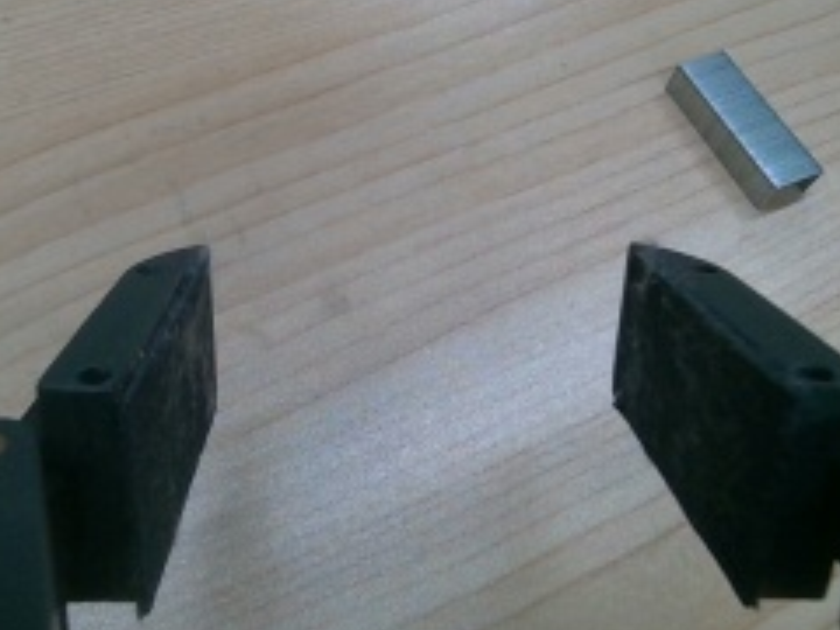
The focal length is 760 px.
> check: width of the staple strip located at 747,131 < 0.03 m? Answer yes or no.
yes
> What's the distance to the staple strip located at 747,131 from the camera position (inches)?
6.2 in
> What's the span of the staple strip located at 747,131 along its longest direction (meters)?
0.038 m
